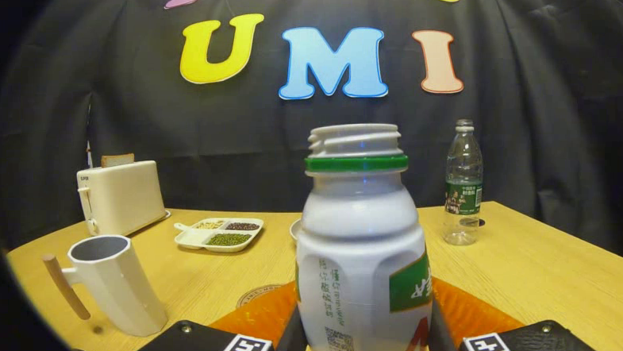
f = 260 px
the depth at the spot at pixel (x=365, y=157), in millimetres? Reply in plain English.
The spot at pixel (x=365, y=157) appears at a camera distance of 84 mm.
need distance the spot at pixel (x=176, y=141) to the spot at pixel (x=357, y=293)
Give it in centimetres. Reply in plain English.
The spot at pixel (x=357, y=293) lies at a distance from the spot at pixel (x=176, y=141) of about 82.8 cm.
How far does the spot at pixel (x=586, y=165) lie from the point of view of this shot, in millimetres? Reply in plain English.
The distance from the camera to the spot at pixel (x=586, y=165) is 478 mm.
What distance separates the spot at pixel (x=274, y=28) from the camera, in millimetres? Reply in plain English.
Seen from the camera, the spot at pixel (x=274, y=28) lies at a depth of 708 mm.
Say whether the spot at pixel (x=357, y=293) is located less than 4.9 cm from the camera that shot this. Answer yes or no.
No
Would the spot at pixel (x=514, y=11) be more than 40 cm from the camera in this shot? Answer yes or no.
Yes
